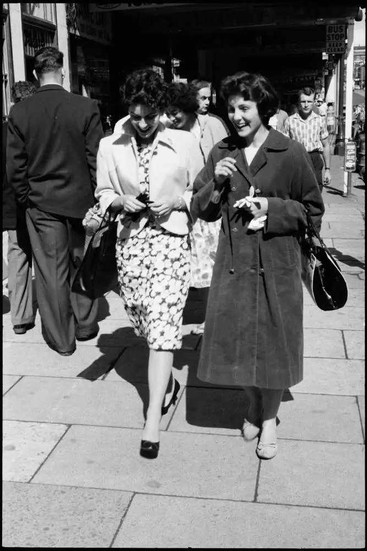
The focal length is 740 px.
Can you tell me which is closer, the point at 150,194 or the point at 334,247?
the point at 150,194

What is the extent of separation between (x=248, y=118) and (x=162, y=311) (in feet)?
3.54

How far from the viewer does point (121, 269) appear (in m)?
4.07

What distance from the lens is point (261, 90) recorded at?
350 centimetres

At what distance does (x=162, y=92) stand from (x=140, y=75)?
0.47 feet

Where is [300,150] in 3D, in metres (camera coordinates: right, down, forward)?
(0.56, -0.60, 3.59)

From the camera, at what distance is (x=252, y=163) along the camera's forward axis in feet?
11.7

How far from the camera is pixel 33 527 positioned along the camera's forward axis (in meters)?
3.13

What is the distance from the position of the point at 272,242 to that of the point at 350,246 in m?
5.84

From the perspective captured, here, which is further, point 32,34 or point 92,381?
point 32,34

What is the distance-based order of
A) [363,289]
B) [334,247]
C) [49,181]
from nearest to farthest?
[49,181] < [363,289] < [334,247]

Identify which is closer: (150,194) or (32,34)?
(150,194)

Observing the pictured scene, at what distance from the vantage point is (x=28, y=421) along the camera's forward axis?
4246 mm

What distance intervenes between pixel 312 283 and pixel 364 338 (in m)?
2.32

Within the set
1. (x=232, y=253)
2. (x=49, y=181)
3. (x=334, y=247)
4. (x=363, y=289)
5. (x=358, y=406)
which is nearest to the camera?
(x=232, y=253)

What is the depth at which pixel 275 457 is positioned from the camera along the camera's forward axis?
377 cm

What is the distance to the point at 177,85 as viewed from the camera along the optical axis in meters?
5.36

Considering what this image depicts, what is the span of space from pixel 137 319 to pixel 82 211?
58.3 inches

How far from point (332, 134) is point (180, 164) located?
20.6 meters

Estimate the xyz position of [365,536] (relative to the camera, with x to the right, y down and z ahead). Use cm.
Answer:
(74, 107, 305)

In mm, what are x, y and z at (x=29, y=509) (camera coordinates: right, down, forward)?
(-680, 1031, 3287)

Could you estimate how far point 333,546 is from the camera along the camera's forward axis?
2982 mm

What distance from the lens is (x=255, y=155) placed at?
3.58m
